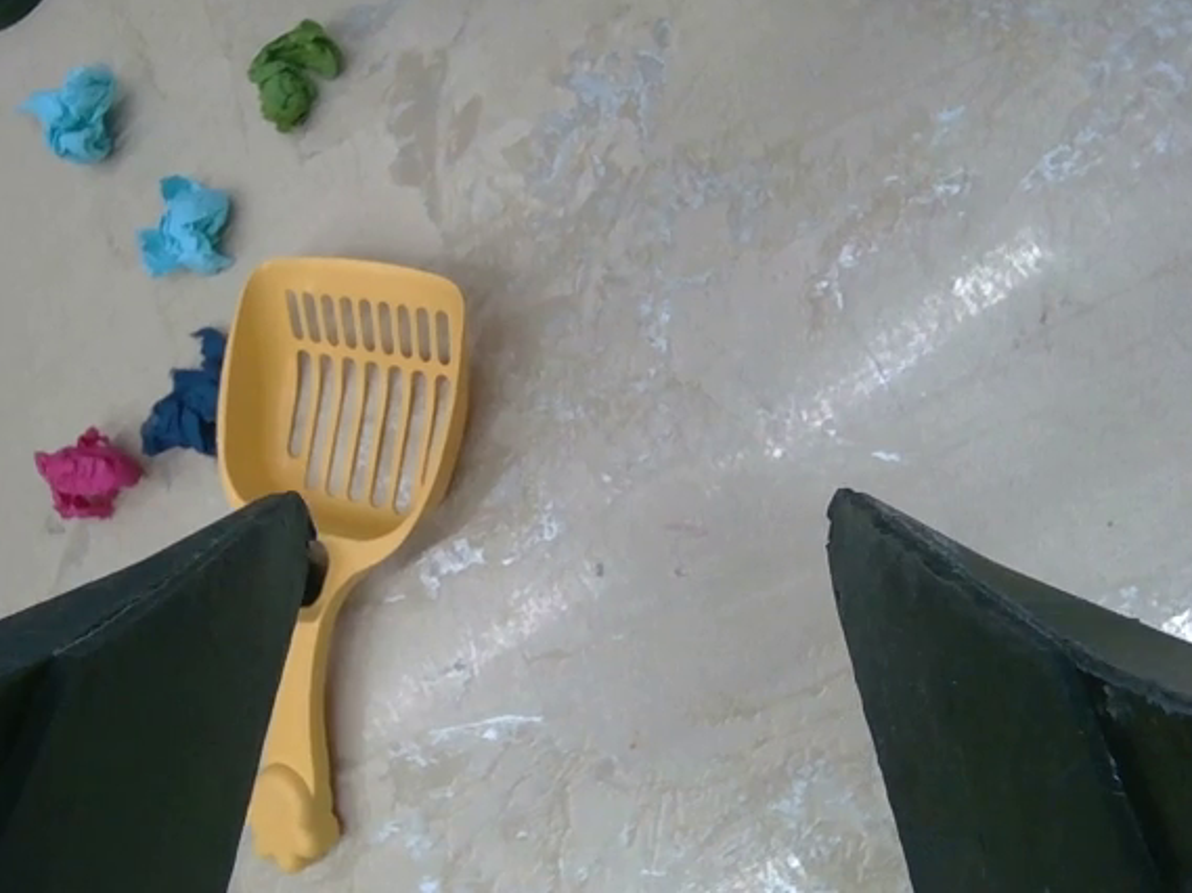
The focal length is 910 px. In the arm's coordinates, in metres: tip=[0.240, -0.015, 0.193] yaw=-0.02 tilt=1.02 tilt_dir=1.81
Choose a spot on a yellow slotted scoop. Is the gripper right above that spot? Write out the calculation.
Yellow slotted scoop: pixel (346, 346)
Where the gripper would land: (762, 555)
Error right in the picture: about -0.161 m
Error up in the picture: about 0.082 m
Picture right, in the arm's axes = (cos(yaw), sin(yaw)) = (cos(-0.02), sin(-0.02)) = (1.000, -0.020)
Picture up, in the arm's axes = (-sin(yaw), cos(yaw)) = (0.020, 1.000)
Move = error right * picture right + error up * picture up = -0.161 * (1.000, -0.020) + 0.082 * (0.020, 1.000) = (-0.159, 0.085) m
New position = tip + move = (0.240, -0.015) + (-0.159, 0.085) = (0.081, 0.070) m
Length of the move = sqrt((-0.159)^2 + 0.085^2) = 0.180 m
Lined up (within 0.02 m)? 0.180 >= 0.02, so no
